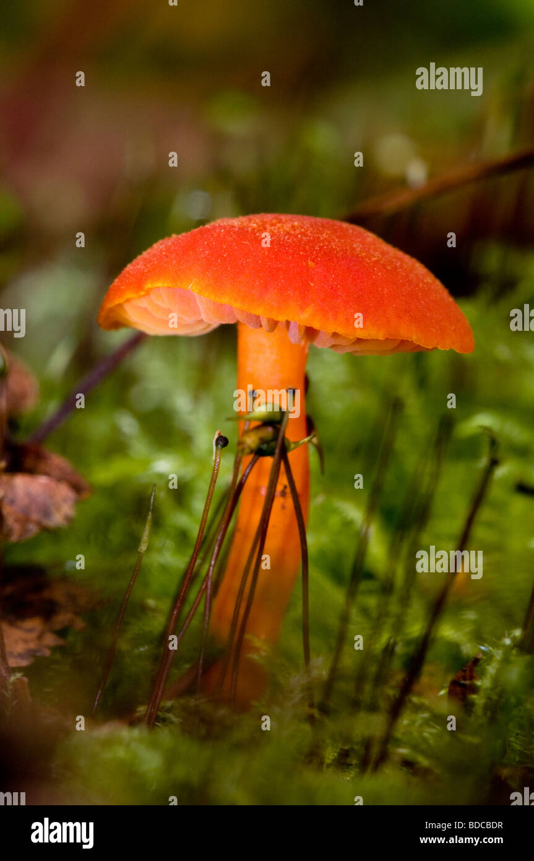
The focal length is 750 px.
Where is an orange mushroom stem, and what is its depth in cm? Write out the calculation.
Location: (282, 532)
Edges: (246, 702), (282, 328)
Span in the image = sqrt((282 - 246)^2 + (702 - 328)^2) = 376 px
Physical span: about 2.5 cm
Distance from the camera = focal length * physical span / span in the image = 750 * 2.5 / 376 = 5.0 cm
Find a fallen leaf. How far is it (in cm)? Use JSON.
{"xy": [46, 466], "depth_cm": 5.6}
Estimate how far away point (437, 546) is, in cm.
6.1
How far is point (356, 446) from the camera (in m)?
0.07
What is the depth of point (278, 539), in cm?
5.0
